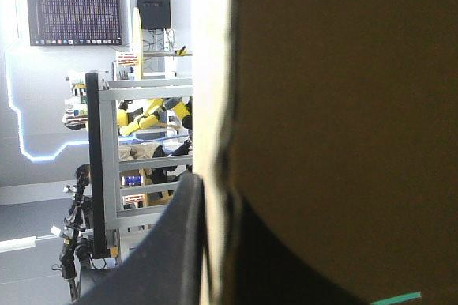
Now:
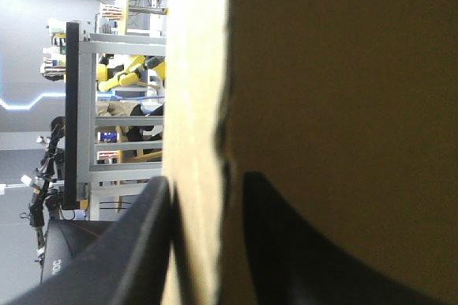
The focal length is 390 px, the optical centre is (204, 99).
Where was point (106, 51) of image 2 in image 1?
[124, 97]
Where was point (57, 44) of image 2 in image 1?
[77, 95]
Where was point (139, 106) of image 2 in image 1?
[160, 147]
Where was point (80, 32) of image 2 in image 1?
[99, 82]
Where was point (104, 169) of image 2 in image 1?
[131, 214]
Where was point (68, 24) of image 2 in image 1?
[87, 75]
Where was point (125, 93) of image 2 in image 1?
[146, 135]
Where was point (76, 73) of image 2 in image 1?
[98, 120]
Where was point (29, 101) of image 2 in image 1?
[54, 151]
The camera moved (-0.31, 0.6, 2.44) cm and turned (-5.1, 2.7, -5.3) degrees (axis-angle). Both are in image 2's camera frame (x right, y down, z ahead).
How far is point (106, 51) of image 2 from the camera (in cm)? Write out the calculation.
In image 1: (124, 97)
Lens distortion: small
With the camera's turn undone = (124, 97) rotated by (5.1, -2.7, 5.3) degrees = (106, 54)
Disparity in y = 54 - 51 = 3 px, too small to triangulate
Estimated depth ≈ 156.4 cm
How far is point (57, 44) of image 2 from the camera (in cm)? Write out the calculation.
In image 1: (77, 95)
Lens distortion: small
With the camera's turn undone = (77, 95) rotated by (5.1, -2.7, 5.3) degrees = (58, 47)
Disparity in y = 47 - 44 = 3 px, too small to triangulate
Estimated depth ≈ 235.7 cm
